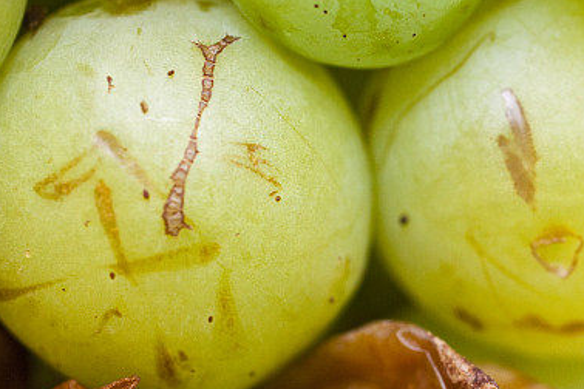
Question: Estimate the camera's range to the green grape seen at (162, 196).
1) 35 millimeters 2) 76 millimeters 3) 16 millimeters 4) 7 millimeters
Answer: 2

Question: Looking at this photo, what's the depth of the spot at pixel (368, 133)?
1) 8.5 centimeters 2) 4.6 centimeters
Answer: 1

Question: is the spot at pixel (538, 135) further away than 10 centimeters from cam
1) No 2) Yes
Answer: 1

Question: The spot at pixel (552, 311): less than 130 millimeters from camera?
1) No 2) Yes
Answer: 2

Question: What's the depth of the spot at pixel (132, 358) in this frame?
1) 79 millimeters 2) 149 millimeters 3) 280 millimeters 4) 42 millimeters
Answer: 1

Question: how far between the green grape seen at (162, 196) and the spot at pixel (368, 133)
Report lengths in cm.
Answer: 1.3 centimeters.

